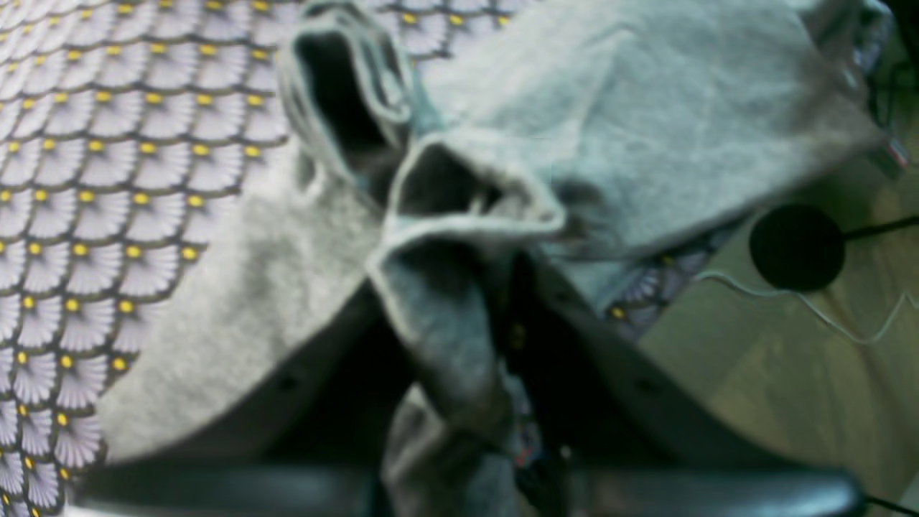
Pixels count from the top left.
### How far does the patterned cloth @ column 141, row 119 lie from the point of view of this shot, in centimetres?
It's 20.7cm away.

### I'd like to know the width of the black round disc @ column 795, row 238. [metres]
0.236m, roughly.

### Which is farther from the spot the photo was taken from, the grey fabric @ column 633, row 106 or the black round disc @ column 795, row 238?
The farther one is the black round disc.

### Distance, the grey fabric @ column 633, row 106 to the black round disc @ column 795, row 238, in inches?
About 40.8in, straight-line.

